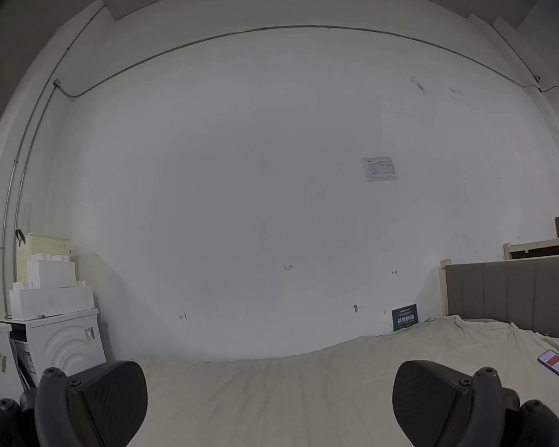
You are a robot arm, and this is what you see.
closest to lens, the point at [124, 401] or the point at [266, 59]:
the point at [124, 401]
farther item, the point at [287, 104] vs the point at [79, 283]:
the point at [287, 104]
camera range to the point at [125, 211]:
126 cm
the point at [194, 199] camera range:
126 cm
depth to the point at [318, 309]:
111 cm
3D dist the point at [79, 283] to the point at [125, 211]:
57 cm
